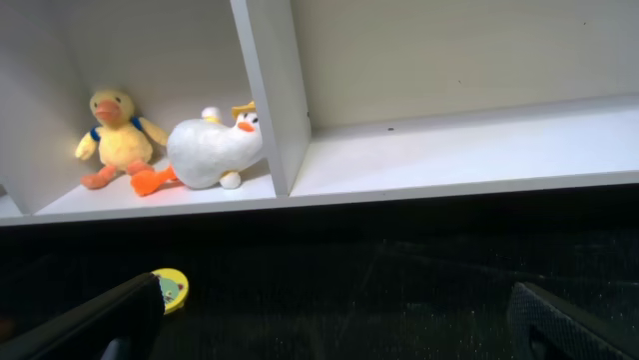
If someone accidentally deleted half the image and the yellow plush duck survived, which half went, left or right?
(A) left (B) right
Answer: B
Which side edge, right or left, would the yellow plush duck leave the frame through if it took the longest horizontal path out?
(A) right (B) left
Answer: A
